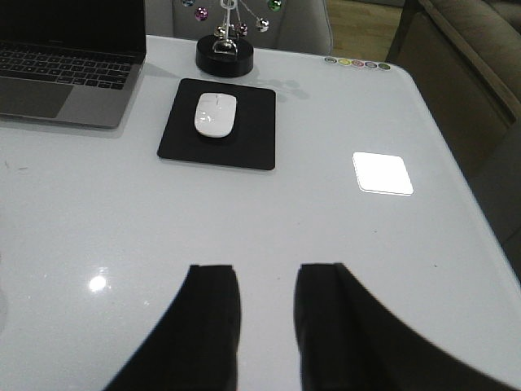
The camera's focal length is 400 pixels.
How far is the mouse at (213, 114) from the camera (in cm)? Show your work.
Actual span ≈ 5.8 cm
Endpoints: (195, 111), (234, 118)
Span in the image = √((234 - 195)² + (118 - 111)²) = 40 px
Depth = focal length · actual span / span in the image = 400 · 5.8 / 40 = 58.0 cm
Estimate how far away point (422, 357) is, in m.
0.070
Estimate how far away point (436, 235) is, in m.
0.512
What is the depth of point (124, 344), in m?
0.368
